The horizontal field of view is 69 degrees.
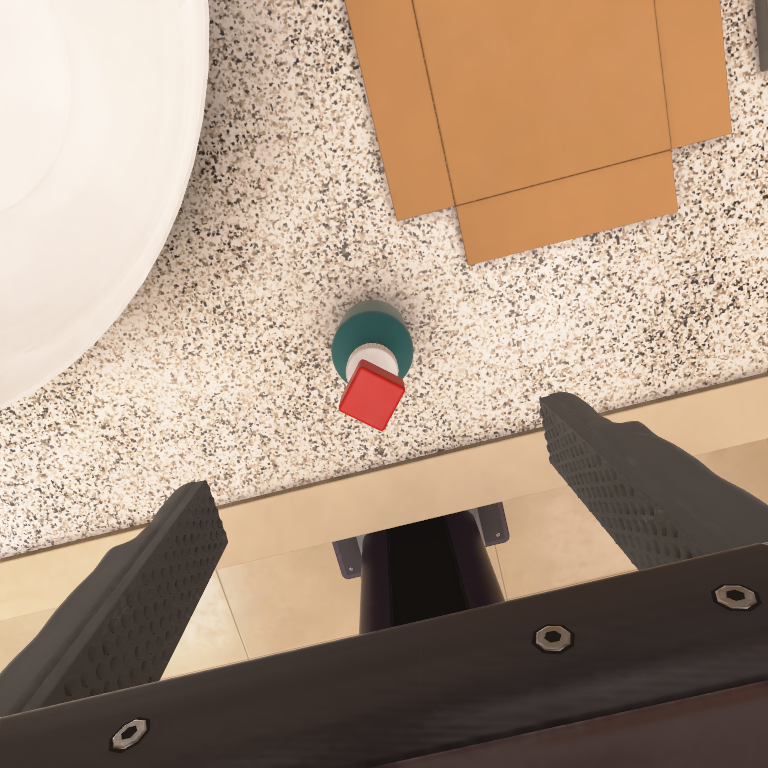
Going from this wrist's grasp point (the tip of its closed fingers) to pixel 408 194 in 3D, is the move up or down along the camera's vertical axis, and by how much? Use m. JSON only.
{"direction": "up", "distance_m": 0.184}

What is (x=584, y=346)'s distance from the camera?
49.7cm

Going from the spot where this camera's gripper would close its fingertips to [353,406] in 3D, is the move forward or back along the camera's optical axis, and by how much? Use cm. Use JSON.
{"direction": "forward", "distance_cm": 9.4}

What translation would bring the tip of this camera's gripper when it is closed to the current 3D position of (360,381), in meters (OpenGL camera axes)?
(-0.010, 0.030, -0.091)

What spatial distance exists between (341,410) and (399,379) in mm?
35

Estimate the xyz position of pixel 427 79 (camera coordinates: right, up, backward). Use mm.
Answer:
(34, 239, -435)

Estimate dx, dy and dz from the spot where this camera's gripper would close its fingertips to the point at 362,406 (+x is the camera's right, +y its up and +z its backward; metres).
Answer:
(-0.009, 0.018, -0.094)

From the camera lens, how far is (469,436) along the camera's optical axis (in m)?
0.515

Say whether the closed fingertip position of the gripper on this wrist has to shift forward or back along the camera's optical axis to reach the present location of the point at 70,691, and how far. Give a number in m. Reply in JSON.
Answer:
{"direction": "back", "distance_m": 0.085}

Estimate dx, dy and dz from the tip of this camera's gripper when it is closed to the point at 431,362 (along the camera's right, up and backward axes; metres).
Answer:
(0.044, 0.048, -0.314)

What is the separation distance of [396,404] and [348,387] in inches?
1.00

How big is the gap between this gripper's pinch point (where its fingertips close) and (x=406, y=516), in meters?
0.353

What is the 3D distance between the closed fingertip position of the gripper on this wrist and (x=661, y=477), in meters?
0.093

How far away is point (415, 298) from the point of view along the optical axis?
48.4cm

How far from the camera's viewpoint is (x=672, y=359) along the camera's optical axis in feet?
1.643

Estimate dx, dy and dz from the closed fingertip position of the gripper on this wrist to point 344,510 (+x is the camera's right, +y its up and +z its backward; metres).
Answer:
(-0.035, -0.089, -0.336)

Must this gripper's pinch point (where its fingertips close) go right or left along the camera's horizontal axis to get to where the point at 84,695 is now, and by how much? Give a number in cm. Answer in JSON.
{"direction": "left", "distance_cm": 5.4}

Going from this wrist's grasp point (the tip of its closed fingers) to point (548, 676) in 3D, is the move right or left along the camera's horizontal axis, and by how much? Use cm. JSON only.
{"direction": "right", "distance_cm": 1.9}

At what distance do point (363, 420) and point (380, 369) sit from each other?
29 millimetres

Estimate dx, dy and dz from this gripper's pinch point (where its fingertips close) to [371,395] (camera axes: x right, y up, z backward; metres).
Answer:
(-0.005, 0.023, -0.092)
